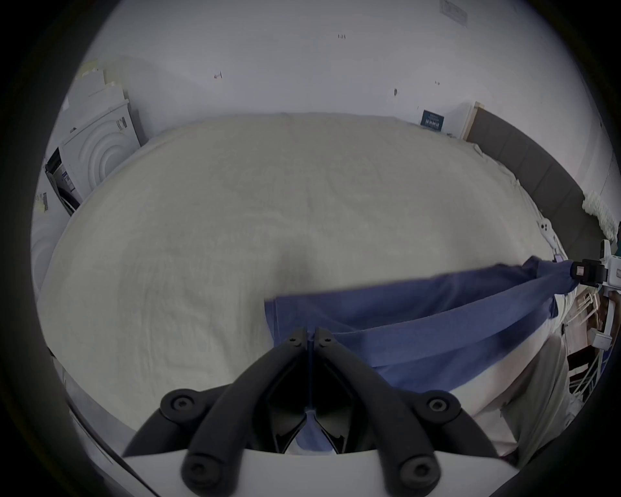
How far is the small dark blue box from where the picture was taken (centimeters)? 82.3 cm
